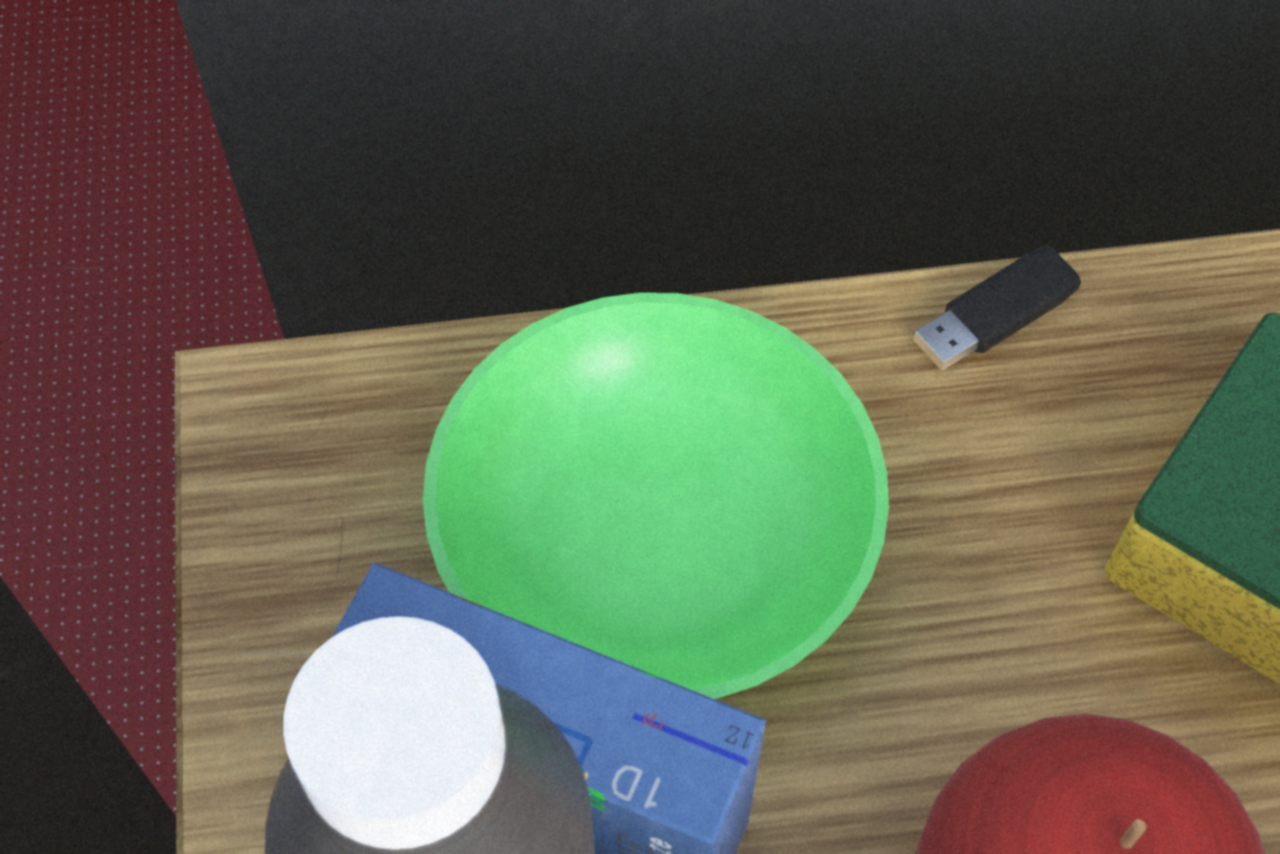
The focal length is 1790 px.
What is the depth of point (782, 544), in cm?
44.2
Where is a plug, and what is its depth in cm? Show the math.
Position in the image: (999, 307)
Endpoints: (980, 282), (1012, 333)
Apparent size = √((1012 - 980)² + (333 - 282)²) = 60 px
Real size ≈ 1.7 cm
Depth = focal length × real size / apparent size = 1790 × 1.7 / 60 = 50.7 cm
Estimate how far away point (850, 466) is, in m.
0.436
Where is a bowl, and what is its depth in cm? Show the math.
Position in the image: (661, 488)
Endpoints: (456, 393), (876, 562)
Apparent size = √((876 - 456)² + (562 - 393)²) = 453 px
Real size ≈ 11.0 cm
Depth = focal length × real size / apparent size = 1790 × 11.0 / 453 = 43.5 cm
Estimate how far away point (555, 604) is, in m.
0.434
